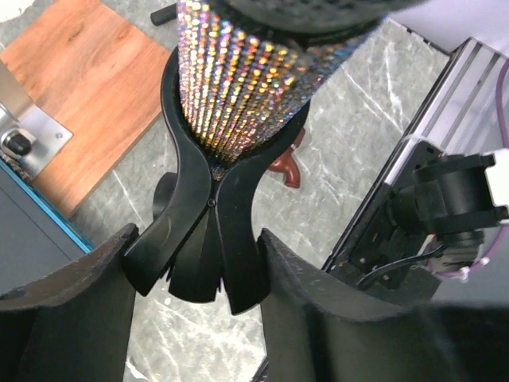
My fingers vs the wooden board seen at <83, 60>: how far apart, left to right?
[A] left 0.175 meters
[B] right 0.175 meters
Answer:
A
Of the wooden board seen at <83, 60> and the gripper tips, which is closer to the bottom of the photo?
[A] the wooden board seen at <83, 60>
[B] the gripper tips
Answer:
B
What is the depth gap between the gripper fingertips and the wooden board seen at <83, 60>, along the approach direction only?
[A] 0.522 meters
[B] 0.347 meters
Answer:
B
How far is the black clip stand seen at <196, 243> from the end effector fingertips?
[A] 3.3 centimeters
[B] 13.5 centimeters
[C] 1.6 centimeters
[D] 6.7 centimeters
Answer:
A
